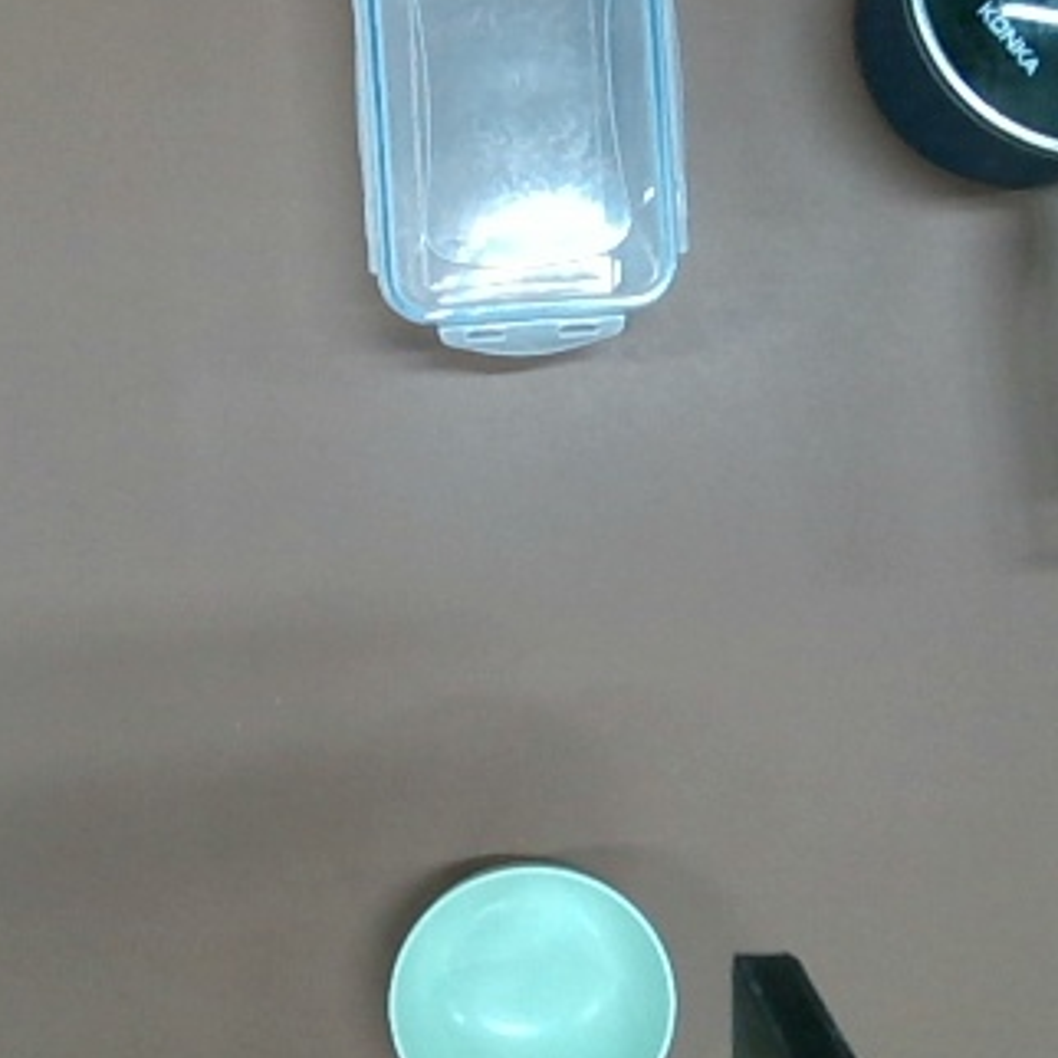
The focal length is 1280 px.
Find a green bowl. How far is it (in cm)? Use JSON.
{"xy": [533, 987], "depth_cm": 64.0}
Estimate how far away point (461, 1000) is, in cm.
63.6
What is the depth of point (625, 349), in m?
0.628
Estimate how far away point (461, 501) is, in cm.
63.3
